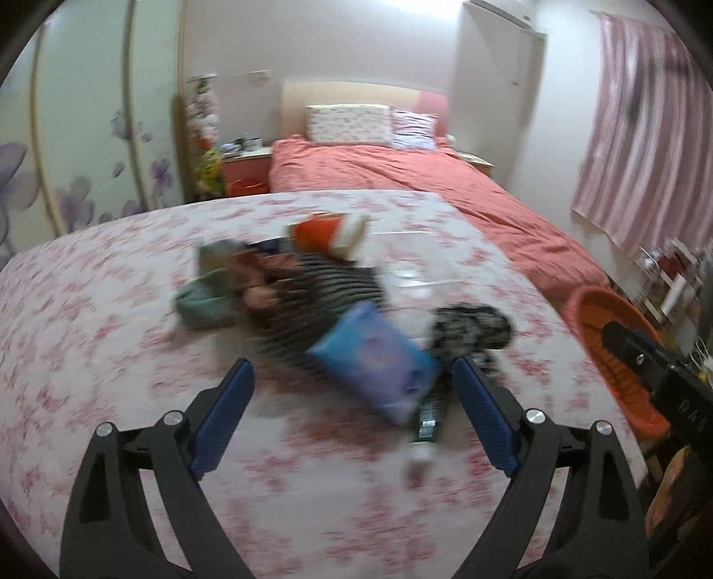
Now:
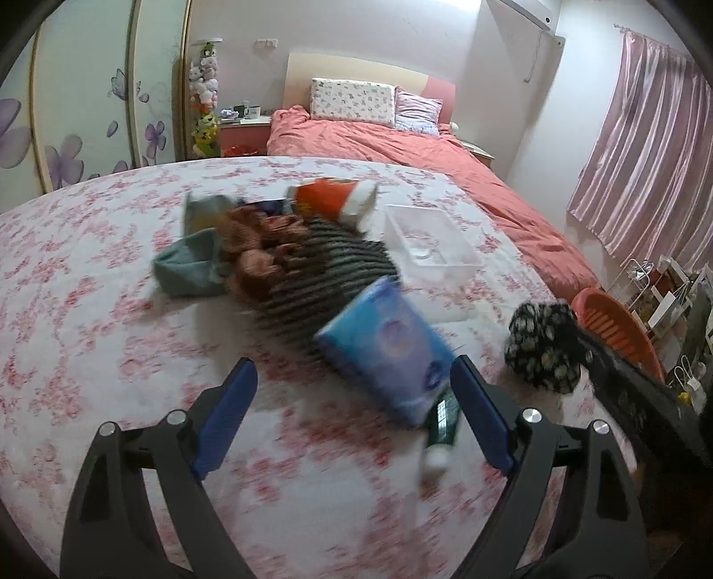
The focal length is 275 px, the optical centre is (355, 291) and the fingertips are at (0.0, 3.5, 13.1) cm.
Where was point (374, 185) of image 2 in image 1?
[361, 217]
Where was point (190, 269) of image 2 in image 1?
[206, 305]
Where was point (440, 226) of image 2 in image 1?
[426, 247]
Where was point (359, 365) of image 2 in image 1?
[346, 376]
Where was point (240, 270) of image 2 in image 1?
[245, 304]
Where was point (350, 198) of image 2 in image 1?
[337, 233]
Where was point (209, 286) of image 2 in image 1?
[224, 318]
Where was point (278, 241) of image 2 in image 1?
[276, 277]
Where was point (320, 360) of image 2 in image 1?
[318, 374]
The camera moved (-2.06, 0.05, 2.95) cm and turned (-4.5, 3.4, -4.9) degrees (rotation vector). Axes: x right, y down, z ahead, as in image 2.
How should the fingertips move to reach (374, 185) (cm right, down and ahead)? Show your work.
In image 1: (361, 217)
Lens distortion: small
Without the rotation = (361, 217) rotated by (4.5, -3.4, 4.9) degrees = (352, 193)
Parallax in x = 352 - 374 = -22 px
Pixels from centre = 352 - 355 = -3 px
Depth = (focal length * move right - pixels from centre * move ahead) / parallax = (275 * (-2.06) - (-3) * 2.95) / (-22) = (-566.5 - (-8.85)) / (-22) = -557.65 / (-22) = 25.3 cm
Right of the camera: about 1.8 cm
Down from the camera: about -10.3 cm
From the fingertips = (right, down, depth) - fingertips = (1.8, -10.3, 25.3) - (0.0, 3.5, 13.1) = (1.8, -13.8, 12.2) cm
Would closing now pinch that exact spot? no
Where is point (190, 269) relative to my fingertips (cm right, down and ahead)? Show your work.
In image 1: (206, 305)
Lens distortion: too large to triangulate
Depth: about 17.1 cm
Right of the camera: about -11.8 cm
Down from the camera: about -1.6 cm
From the fingertips = (right, down, depth) - fingertips = (-11.8, -1.6, 17.1) - (0.0, 3.5, 13.1) = (-11.8, -5.1, 4.0) cm
Would closing now pinch that exact spot? no
